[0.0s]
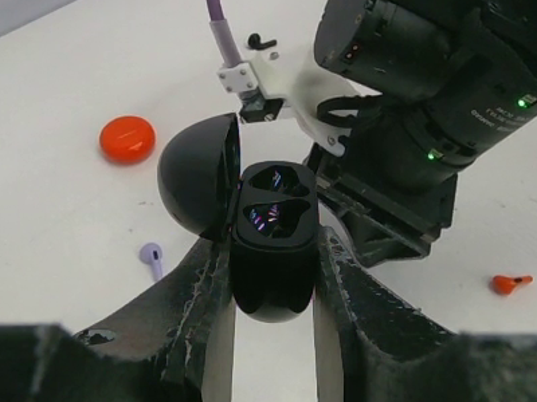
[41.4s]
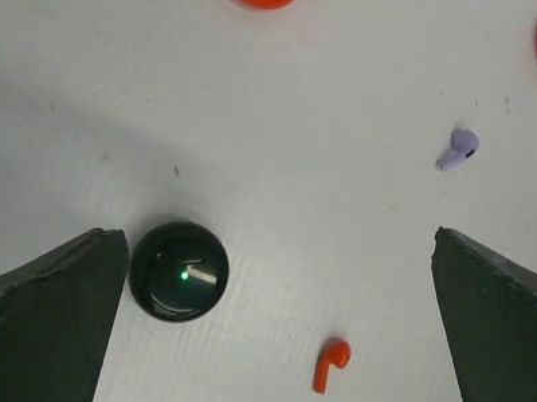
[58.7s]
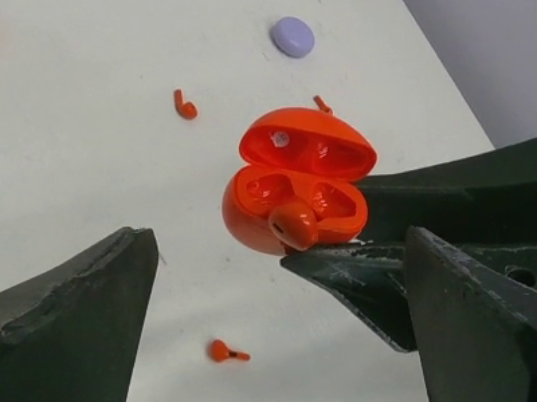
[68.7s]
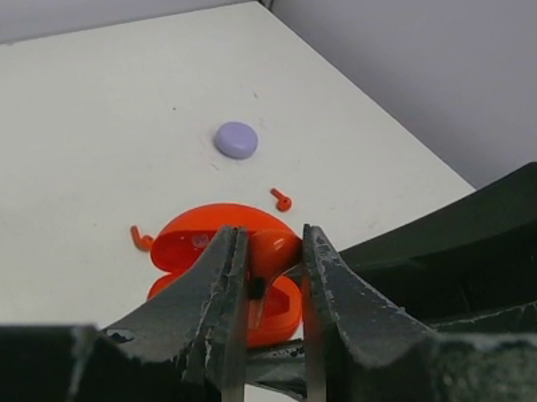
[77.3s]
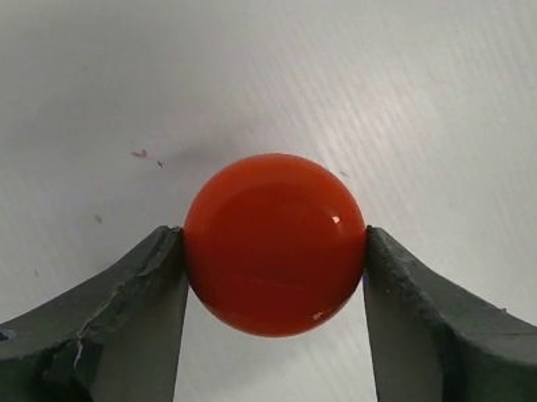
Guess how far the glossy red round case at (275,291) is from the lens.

~13.3 centimeters

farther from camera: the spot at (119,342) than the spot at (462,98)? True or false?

False

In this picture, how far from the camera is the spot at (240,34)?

~18.4 centimeters

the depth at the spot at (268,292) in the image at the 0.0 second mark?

~12.7 centimeters

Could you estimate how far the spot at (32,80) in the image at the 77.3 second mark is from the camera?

~17.9 centimeters

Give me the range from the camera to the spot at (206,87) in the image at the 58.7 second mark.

~51.1 centimeters

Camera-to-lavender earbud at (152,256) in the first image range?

~40.9 centimeters

